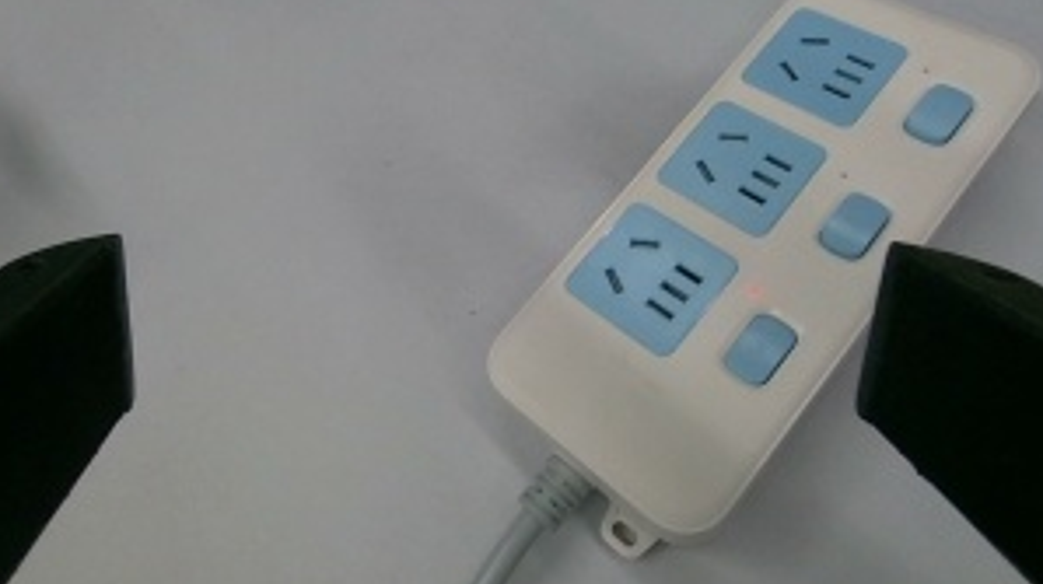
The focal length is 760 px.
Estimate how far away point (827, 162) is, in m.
0.206
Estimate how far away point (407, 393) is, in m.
0.237
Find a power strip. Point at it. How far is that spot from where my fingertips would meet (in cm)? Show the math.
Where the fingertips would meet: pixel (475, 246), depth ≈ 11.2 cm
Power strip: pixel (764, 257), depth ≈ 19.9 cm
Forward = object depth - fingertip depth = 19.9 - 11.2 = 8.7 cm
Right of the fingertips ≈ 8.3 cm
Down from the fingertips ≈ 0.8 cm
Total distance = √(forward² + right² + down²) = √(8.7² + 8.3² + 0.8²) = 12.1 cm
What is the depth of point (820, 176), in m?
0.205
